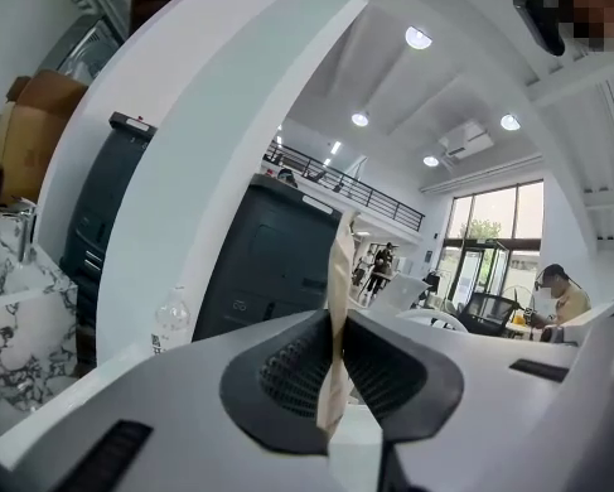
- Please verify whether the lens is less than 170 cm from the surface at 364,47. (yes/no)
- No.
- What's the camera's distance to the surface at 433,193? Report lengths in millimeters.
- 5890 mm, roughly.
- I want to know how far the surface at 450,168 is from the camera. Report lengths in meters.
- It's roughly 4.84 m from the lens.
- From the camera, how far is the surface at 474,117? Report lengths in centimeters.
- Roughly 310 cm.
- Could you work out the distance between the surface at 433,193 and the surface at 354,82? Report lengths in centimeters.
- They're about 475 cm apart.
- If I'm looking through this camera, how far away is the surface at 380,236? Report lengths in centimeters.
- Its depth is about 660 cm.
